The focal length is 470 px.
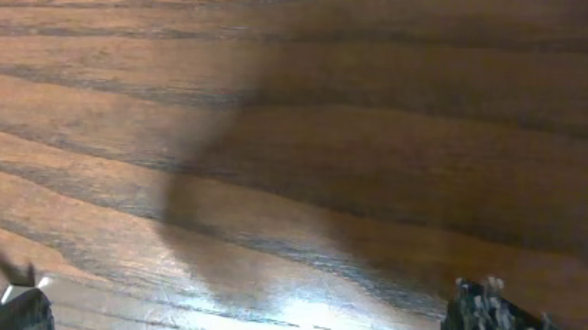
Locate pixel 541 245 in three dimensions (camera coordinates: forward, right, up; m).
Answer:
(0.104, 0.052, -0.017)

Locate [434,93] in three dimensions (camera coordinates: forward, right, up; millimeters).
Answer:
(106, 30, 16)

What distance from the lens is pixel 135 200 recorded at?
124mm

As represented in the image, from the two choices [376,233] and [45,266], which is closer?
[376,233]

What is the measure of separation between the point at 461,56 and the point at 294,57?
37 mm

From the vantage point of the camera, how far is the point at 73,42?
0.125 meters

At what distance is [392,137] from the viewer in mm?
109

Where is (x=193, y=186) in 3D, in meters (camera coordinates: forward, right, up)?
(0.120, -0.027, -0.006)

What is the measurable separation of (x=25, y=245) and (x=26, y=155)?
0.028m

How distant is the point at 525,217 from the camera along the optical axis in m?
0.104

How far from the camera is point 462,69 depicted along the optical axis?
0.105 meters

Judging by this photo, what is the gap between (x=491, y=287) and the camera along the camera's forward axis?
0.106 meters

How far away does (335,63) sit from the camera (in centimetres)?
11.0

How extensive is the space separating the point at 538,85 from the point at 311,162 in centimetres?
5.0

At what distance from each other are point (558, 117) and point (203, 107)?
0.079m

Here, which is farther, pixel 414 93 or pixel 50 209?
pixel 50 209

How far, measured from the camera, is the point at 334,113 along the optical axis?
111mm

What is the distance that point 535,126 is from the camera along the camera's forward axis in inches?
4.04

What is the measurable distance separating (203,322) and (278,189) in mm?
42

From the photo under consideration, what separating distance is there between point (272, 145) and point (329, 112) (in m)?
0.016
